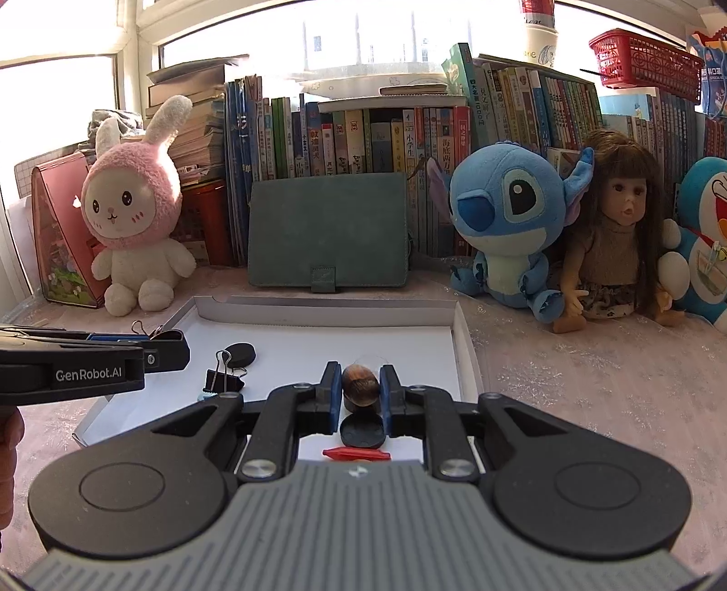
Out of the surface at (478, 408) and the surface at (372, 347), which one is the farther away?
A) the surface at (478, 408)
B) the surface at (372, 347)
B) the surface at (372, 347)
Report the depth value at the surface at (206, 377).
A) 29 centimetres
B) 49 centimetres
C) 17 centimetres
A) 29 centimetres
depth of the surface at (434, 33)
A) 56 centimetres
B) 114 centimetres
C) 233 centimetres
A) 56 centimetres
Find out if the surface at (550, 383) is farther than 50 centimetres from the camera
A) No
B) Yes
A) No
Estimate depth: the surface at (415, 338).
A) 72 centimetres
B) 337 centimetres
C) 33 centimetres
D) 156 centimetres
C) 33 centimetres
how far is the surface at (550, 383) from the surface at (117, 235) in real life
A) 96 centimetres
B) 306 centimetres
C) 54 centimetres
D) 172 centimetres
C) 54 centimetres
